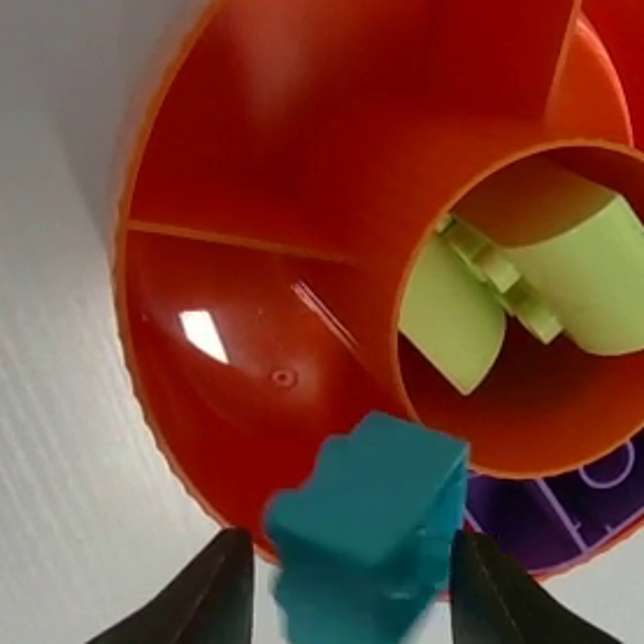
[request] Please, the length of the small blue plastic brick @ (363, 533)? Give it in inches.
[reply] roughly 1.6 in
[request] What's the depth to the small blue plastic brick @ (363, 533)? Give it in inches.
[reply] roughly 5.3 in
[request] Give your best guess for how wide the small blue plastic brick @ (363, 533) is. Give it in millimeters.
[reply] roughly 27 mm
